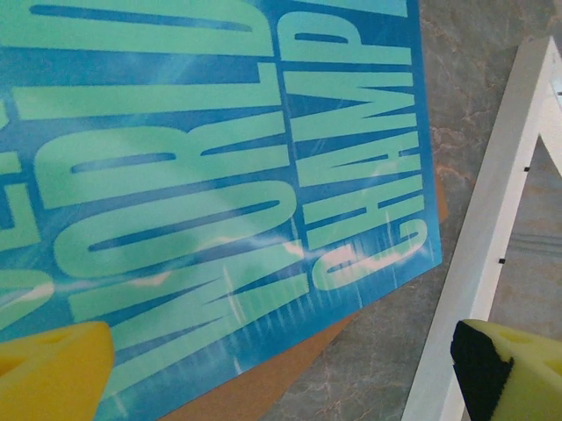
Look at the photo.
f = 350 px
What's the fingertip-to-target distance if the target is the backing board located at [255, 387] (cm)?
About 8.9 cm from the backing board located at [255, 387].
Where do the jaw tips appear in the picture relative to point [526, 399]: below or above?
The jaw tips appear above point [526, 399] in the picture.
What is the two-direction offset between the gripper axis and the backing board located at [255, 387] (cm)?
In the tool frame, pointing the fingers straight at the backing board located at [255, 387] calls for a shift of 1.2 cm to the left and 7.7 cm down.
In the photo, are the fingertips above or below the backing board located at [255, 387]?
In the photo, the fingertips are above the backing board located at [255, 387].
